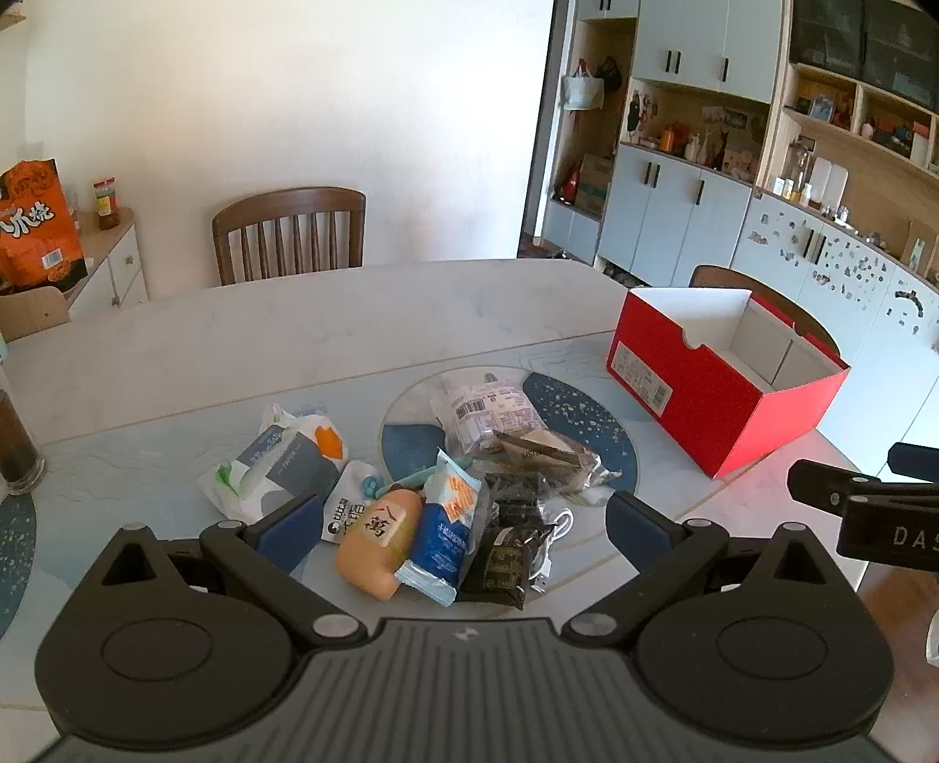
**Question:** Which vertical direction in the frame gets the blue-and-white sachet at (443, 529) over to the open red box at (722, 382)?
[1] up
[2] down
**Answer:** 1

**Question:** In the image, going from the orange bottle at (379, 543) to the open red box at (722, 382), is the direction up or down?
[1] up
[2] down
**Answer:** 1

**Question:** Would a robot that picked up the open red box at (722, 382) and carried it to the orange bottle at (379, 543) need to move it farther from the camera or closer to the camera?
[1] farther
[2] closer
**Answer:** 2

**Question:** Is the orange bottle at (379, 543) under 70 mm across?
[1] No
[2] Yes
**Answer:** 2

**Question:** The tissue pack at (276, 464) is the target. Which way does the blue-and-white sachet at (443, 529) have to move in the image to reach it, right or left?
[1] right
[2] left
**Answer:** 2

